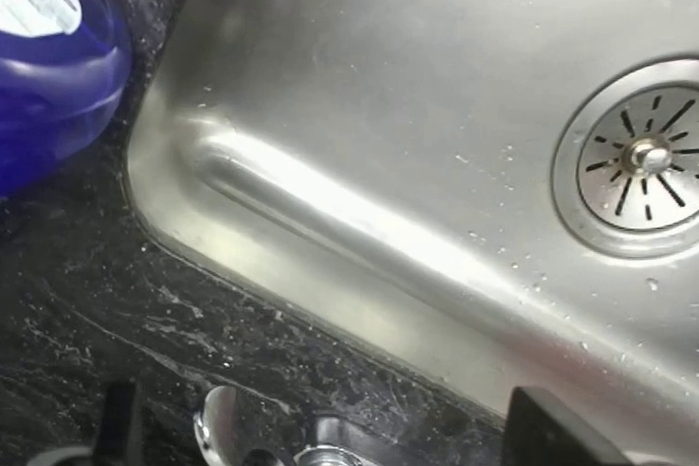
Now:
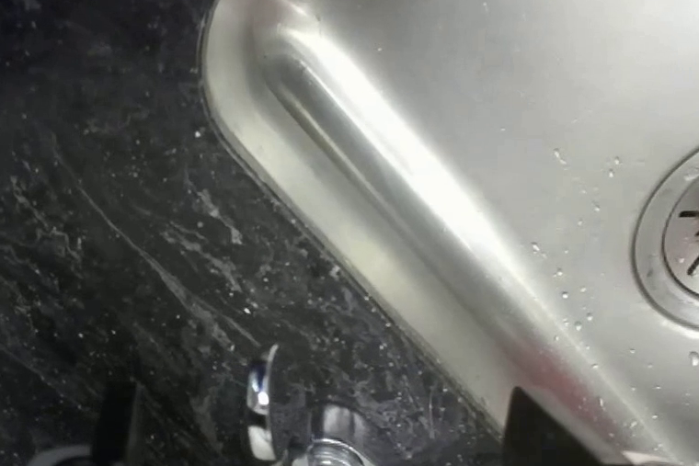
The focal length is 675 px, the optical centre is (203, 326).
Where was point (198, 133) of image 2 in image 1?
[143, 248]
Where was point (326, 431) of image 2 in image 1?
[319, 440]
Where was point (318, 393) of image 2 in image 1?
[304, 412]
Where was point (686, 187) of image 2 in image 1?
[579, 147]
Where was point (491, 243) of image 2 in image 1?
[433, 243]
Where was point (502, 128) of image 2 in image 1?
[406, 151]
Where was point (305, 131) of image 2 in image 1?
[245, 207]
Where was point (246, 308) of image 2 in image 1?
[224, 362]
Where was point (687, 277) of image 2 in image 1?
[617, 217]
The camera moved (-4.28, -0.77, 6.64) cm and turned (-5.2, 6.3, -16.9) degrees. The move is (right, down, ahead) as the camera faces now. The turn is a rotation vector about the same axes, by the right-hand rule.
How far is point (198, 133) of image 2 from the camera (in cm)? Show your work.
Same point in image 1: (143, 248)
Lens distortion: small
Without the rotation = (143, 248) rotated by (5.2, -6.3, 16.9) degrees = (102, 159)
Disparity in x = 102 - 198 = -96 px
Pixels from centre = 102 - 203 = -101 px
Depth = (focal length * move right - pixels from centre * move ahead) / disparity = (675 * (-4.28) - (-101) * 6.64) / (-96) = (-2889 - (-670.64)) / (-96) = -2218.36 / (-96) = 23.1 cm
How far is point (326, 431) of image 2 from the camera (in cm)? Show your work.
Same point in image 1: (319, 440)
Lens distortion: small
Without the rotation = (319, 440) rotated by (5.2, -6.3, 16.9) degrees = (215, 395)
Disparity in x = 215 - 326 = -111 px
Pixels from centre = 215 - 203 = 12 px
Depth = (focal length * move right - pixels from centre * move ahead) / disparity = (675 * (-4.28) - 12 * 6.64) / (-111) = (-2889 - 79.68) / (-111) = -2968.68 / (-111) = 26.7 cm
